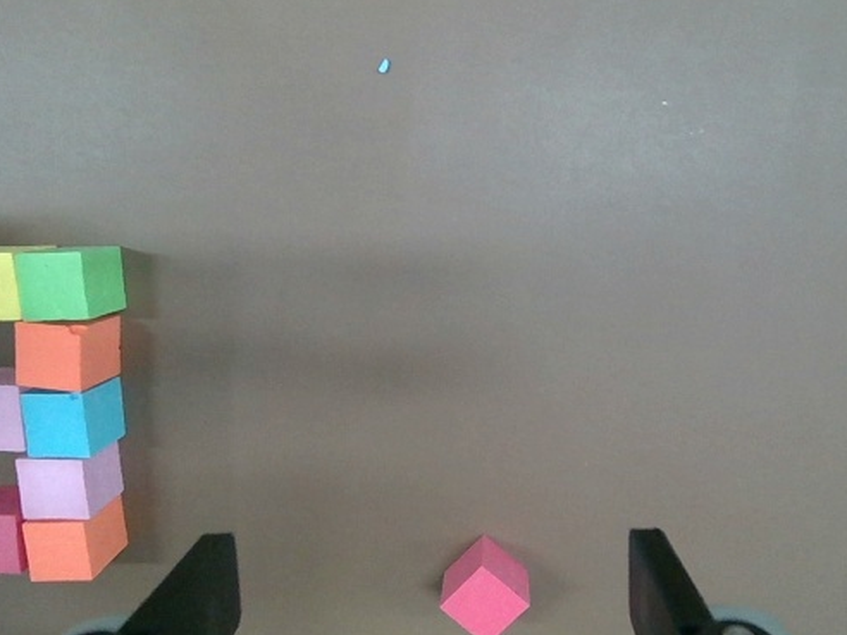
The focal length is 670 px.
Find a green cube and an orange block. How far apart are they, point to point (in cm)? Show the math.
Green cube: at (68, 284), depth ≈ 56.9 cm
Orange block: at (59, 355), depth ≈ 58.0 cm
Gap in the image plane ≈ 6.4 cm
Depth gap = 58.0 - 56.9 = 1.1 cm
Straight-line distance = √(gap in the image plane² + depth gap²) = √(6.4² + 1.1²) = 6.5 cm
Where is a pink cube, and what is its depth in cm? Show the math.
Pixel: (484, 591)
Edge pixels: (456, 620), (515, 560)
Size in pixels = √((515 - 456)² + (620 - 560)²) = 84 px
Physical size ≈ 7.8 cm
Distance = focal length × physical size / size in pixels = 670 × 7.8 / 84 = 62.2 cm
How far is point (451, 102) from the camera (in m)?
0.591
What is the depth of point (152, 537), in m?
0.677
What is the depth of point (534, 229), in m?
0.608
